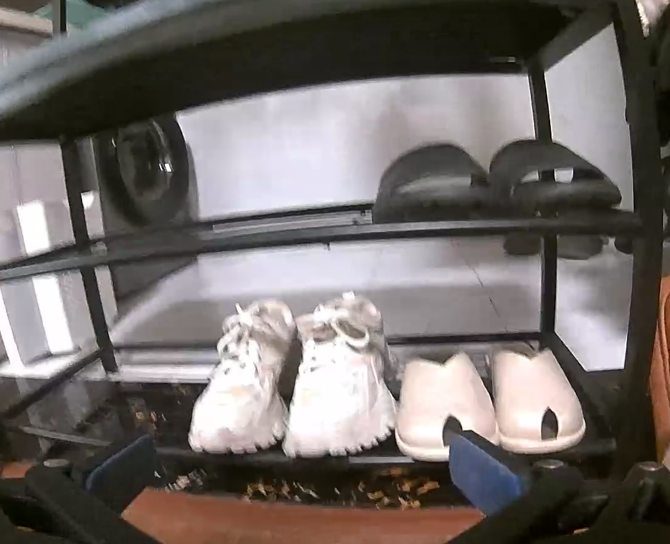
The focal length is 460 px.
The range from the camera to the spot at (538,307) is 89.6 centimeters.
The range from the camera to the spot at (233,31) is 33.7 centimeters.
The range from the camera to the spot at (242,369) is 45.2 centimeters.
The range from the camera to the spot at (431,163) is 39.5 centimeters.
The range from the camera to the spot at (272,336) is 49.7 centimeters.
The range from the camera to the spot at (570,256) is 127.4 centimeters.
